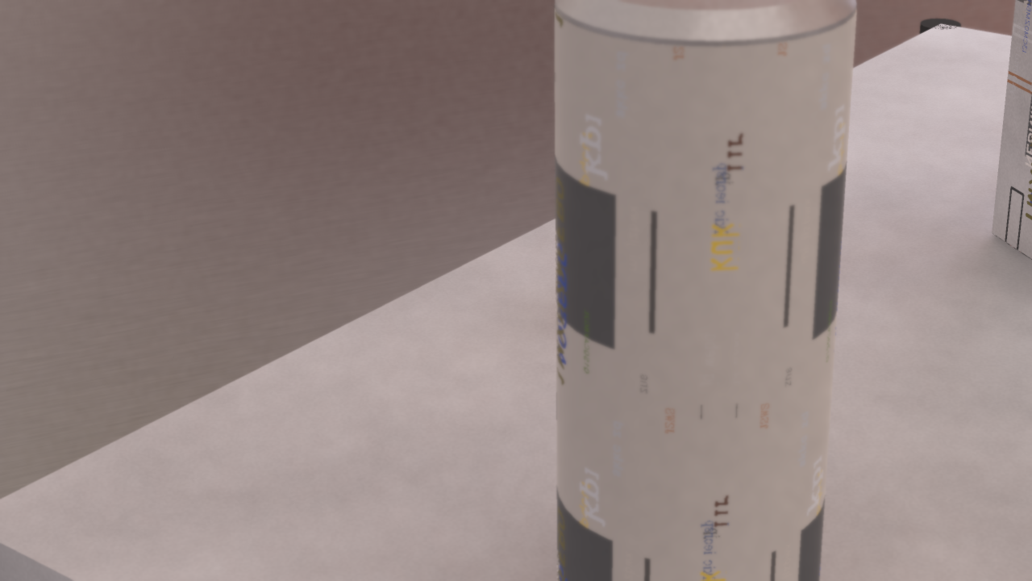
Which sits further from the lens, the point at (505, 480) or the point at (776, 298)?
the point at (505, 480)
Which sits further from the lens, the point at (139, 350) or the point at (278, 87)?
the point at (278, 87)
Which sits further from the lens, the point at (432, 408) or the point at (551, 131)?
the point at (551, 131)
